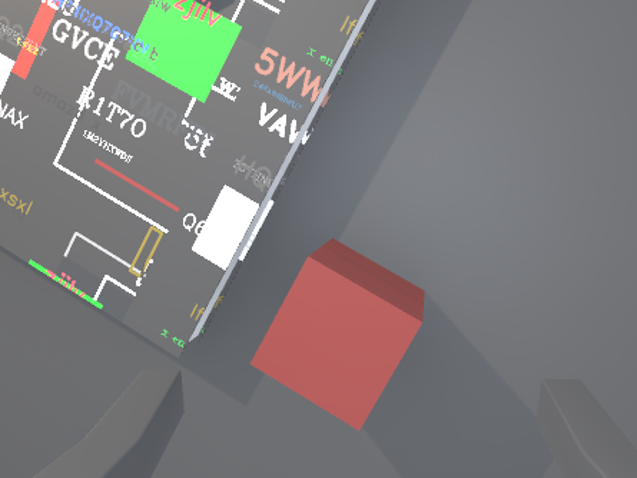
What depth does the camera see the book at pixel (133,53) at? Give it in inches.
roughly 6.2in
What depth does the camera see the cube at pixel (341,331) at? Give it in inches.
roughly 5.4in
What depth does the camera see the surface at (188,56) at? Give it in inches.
roughly 6.1in
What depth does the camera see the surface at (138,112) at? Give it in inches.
roughly 6.3in
